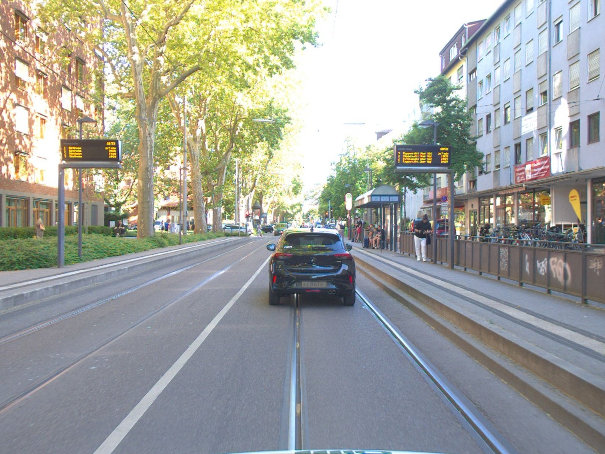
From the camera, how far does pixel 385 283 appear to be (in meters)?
14.7

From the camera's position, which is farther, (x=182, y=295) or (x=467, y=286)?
(x=182, y=295)

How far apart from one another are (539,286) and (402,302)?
312 centimetres

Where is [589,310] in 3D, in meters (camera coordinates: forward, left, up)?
(8.90, -4.20, -1.17)

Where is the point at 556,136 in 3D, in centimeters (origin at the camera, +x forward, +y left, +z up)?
(3290, -1379, 470)

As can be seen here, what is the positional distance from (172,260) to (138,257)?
1347mm

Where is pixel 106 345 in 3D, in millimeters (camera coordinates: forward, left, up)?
(8059, 2569, -1482)

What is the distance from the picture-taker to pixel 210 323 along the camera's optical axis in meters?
9.52

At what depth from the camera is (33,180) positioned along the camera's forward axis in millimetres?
44262

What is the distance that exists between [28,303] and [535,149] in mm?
31109

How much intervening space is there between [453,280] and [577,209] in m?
18.7

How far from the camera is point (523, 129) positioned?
122 ft

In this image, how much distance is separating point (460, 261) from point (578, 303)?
318 inches

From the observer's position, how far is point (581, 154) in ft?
97.0

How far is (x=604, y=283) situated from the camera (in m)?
9.39

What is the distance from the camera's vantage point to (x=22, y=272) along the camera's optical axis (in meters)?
16.4

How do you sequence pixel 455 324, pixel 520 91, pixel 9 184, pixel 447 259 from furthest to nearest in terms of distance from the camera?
pixel 9 184, pixel 520 91, pixel 447 259, pixel 455 324

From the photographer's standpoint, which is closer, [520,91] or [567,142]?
[567,142]

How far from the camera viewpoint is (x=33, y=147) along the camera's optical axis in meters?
44.3

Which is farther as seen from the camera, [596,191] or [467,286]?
[596,191]

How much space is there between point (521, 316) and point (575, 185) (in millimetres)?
27489

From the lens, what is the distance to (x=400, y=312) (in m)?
10.7

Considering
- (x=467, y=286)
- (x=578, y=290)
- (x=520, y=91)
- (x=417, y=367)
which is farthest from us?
(x=520, y=91)
